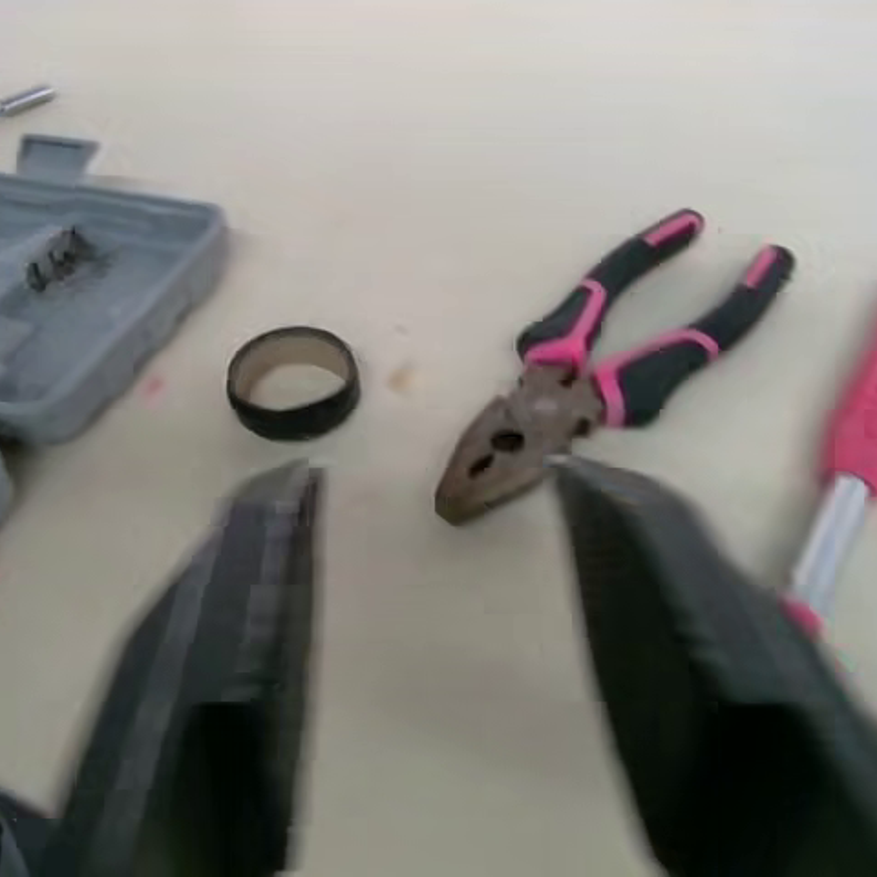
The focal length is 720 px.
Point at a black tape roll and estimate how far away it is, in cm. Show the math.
Pixel: (296, 346)
Edge pixels: (227, 382), (359, 382)
Span in the image = 359 - 227 = 132 px
Physical span ≈ 4.2 cm
Depth = focal length · physical span / span in the image = 720 · 4.2 / 132 = 22.9 cm
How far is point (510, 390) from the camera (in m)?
0.222
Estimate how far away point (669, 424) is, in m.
0.204
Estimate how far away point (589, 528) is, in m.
0.084
